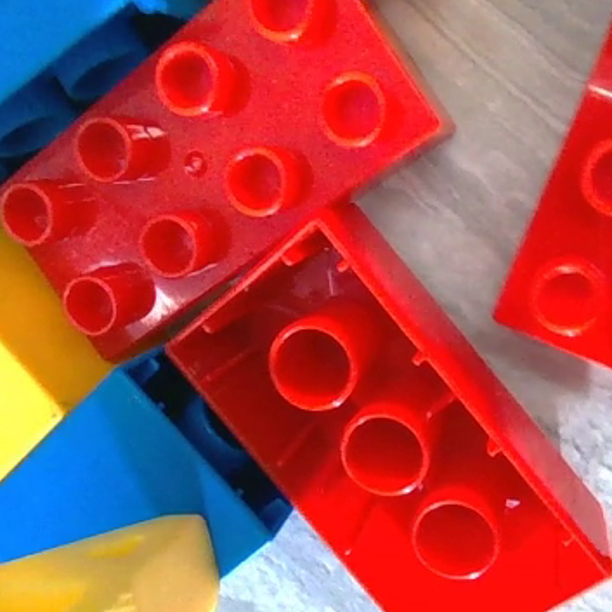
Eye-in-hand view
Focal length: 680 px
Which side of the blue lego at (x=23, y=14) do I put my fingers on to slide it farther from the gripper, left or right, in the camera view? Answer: right
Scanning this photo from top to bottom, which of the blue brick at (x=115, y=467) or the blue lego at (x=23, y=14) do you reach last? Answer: the blue brick
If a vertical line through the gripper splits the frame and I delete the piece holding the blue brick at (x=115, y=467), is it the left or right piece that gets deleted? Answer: left
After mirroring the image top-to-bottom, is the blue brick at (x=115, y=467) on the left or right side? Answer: left
